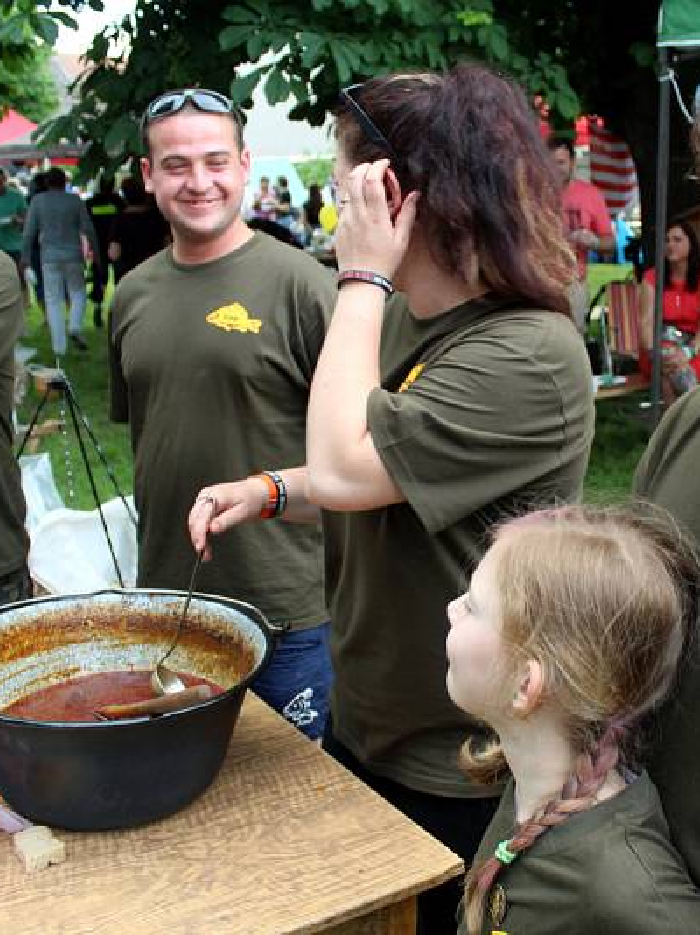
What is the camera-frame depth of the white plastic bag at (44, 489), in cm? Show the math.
Edges: (23, 455), (33, 535)
Actual span across the view ~ 30.6 cm
Span in the image = sqrt((33 - 23)**2 + (535 - 455)**2) = 81 px
Focal length ~ 1080 px
Depth = focal length * actual span / span in the image = 1080 * 30.6 / 81 = 408.0 cm
